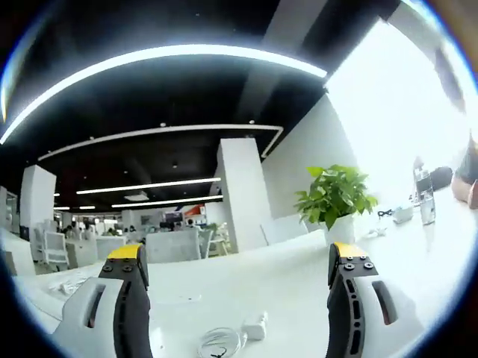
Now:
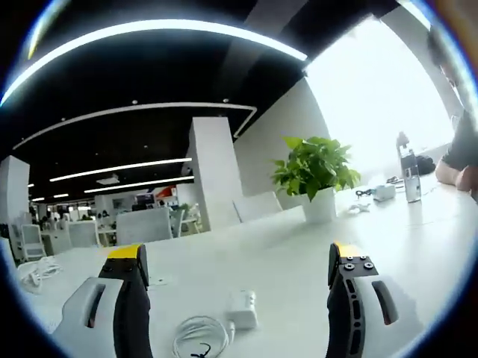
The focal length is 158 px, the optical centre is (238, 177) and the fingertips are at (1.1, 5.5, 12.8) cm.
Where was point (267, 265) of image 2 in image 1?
[283, 289]
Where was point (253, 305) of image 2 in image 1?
[263, 321]
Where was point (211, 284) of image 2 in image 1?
[233, 303]
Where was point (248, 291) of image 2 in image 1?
[262, 311]
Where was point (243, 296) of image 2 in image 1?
[257, 314]
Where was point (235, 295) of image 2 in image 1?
[250, 314]
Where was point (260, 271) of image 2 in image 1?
[276, 294]
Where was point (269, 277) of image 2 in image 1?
[283, 300]
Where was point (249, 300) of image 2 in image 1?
[261, 318]
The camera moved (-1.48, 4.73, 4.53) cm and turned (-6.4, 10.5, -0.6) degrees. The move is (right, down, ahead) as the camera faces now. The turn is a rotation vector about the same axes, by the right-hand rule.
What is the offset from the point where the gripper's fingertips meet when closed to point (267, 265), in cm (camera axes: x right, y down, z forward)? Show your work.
In image 1: (283, 289)
Lens distortion: too large to triangulate
Estimated depth ≈ 31.3 cm
Right of the camera ≈ 6.4 cm
Down from the camera ≈ 20.1 cm
From the fingertips = (right, down, depth) - fingertips = (6.4, 20.1, 31.3) - (1.1, 5.5, 12.8) = (5.3, 14.6, 18.5) cm
Between the fingers? no
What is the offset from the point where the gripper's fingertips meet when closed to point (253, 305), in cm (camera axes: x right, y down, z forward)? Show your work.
In image 1: (263, 321)
Lens distortion: too large to triangulate
Estimated depth ≈ 14.0 cm
Right of the camera ≈ 1.8 cm
Down from the camera ≈ 15.1 cm
From the fingertips = (right, down, depth) - fingertips = (1.8, 15.1, 14.0) - (1.1, 5.5, 12.8) = (0.7, 9.6, 1.2) cm
Between the fingers? no
